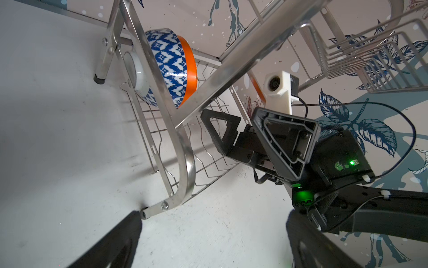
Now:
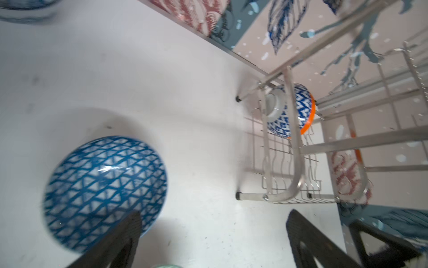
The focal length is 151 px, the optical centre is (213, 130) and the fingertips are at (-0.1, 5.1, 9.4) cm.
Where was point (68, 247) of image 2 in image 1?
out of view
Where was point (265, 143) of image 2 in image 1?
[144, 127]
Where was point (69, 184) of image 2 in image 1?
out of view
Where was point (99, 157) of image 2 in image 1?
out of view
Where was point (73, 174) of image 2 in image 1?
out of view
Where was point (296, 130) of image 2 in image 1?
[160, 93]
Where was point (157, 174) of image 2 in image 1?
out of view
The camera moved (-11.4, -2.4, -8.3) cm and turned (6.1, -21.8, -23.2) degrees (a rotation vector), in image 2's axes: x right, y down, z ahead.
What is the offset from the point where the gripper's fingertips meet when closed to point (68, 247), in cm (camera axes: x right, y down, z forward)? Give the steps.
Match in image 1: out of view, so can't triangulate
Depth ≈ 14.2 cm
Right of the camera ≈ -13.6 cm
Down from the camera ≈ 10.3 cm
From the fingertips = (right, down, depth) - fingertips = (-13.6, 10.3, 14.2) - (-0.1, 5.1, 9.4) = (-13.5, 5.2, 4.8) cm
Between the fingers? no
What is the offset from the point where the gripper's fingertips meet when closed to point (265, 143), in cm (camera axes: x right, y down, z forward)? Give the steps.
Match in image 1: (144, 127)
Lens distortion: small
With the camera's turn undone = (144, 127) rotated by (-6.1, 21.8, 23.2) degrees = (207, 129)
Shift in x = 207 - 265 = -58 px
Pixels from centre = 207 - 213 = -6 px
Depth = (focal length · move right - pixels from centre · move ahead) / shift = (151 · (-11.4) - (-6) · (-8.3)) / (-58) = (-1721.4 - 49.8) / (-58) = -1771.2 / (-58) = 30.5 cm
Right of the camera ≈ 10.5 cm
Down from the camera ≈ 2.3 cm
From the fingertips = (right, down, depth) - fingertips = (10.5, 2.3, 30.5) - (-0.1, 5.1, 9.4) = (10.6, -2.8, 21.1) cm
Between the fingers? no
